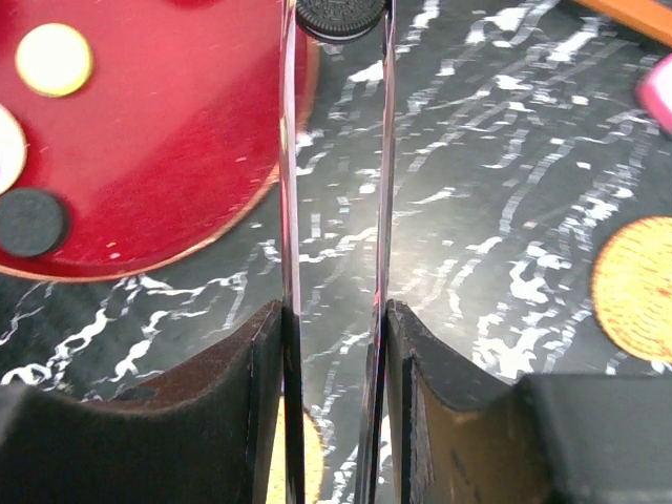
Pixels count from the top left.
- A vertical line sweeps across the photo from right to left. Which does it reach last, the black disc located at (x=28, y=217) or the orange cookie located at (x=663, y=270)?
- the black disc
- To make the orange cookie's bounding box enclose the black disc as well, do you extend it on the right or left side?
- left
